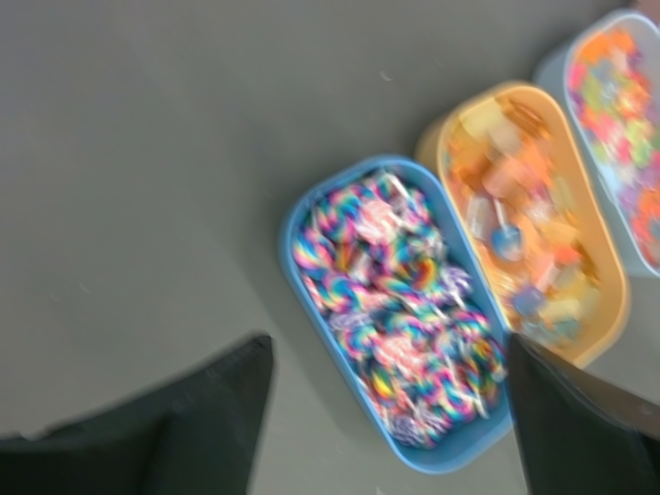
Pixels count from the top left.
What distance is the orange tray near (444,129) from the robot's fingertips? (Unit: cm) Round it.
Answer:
17 centimeters
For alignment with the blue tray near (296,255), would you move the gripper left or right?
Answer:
Left
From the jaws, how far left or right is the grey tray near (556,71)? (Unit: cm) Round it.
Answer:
Right: 11 centimeters
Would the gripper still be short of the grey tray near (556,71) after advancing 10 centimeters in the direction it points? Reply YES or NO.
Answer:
YES
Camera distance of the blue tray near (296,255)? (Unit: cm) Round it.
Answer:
25 centimeters
